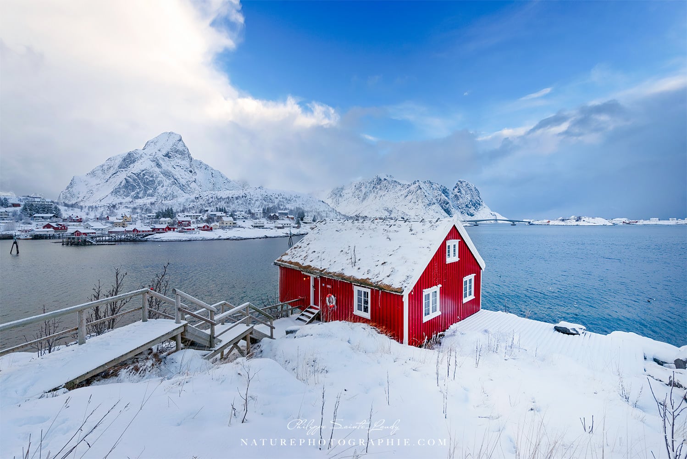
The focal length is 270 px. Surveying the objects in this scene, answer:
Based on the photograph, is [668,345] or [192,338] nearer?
[192,338]

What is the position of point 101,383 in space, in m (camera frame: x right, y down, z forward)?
(-4.63, 2.94, 5.23)

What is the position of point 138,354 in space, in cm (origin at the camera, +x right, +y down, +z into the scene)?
(-485, 295, 647)

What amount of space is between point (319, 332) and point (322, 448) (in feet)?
22.2

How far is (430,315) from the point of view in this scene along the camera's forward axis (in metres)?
12.8

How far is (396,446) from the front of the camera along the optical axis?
10.7ft

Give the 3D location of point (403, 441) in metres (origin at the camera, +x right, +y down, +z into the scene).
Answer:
(0.74, 2.63, 3.39)

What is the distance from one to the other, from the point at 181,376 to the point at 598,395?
8463mm

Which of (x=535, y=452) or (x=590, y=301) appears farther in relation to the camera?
(x=590, y=301)

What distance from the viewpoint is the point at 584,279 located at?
31.3m

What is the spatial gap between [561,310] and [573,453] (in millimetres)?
23956

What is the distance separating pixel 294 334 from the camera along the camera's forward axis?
11234mm

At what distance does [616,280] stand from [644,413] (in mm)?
35980

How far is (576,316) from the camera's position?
20.8 meters

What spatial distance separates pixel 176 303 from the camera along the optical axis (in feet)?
24.6

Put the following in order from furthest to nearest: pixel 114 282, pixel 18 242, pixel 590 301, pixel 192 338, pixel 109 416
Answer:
pixel 18 242
pixel 114 282
pixel 590 301
pixel 192 338
pixel 109 416

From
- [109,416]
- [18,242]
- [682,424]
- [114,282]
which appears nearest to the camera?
[109,416]

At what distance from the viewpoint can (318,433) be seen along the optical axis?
3.35 metres

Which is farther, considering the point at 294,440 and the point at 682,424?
the point at 682,424

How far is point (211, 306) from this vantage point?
840 centimetres

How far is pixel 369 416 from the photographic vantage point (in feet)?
12.8

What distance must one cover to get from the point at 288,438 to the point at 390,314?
8.88 meters

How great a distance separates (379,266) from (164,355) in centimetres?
868
